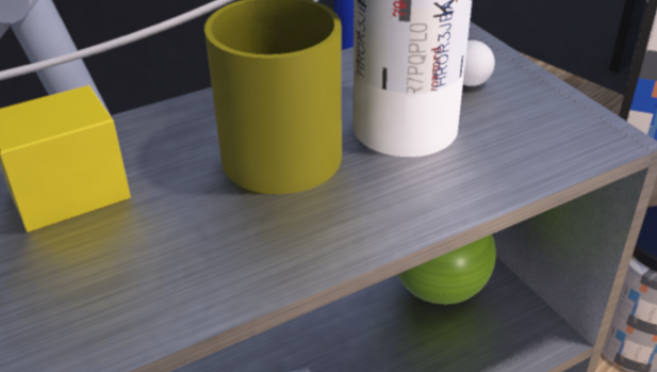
- the mug located at (277, 92) distance to camera: 14 inches
- the surface at (120, 268) distance to camera: 14 inches
- the surface at (96, 258) distance to camera: 14 inches
- the surface at (426, 244) distance to camera: 15 inches
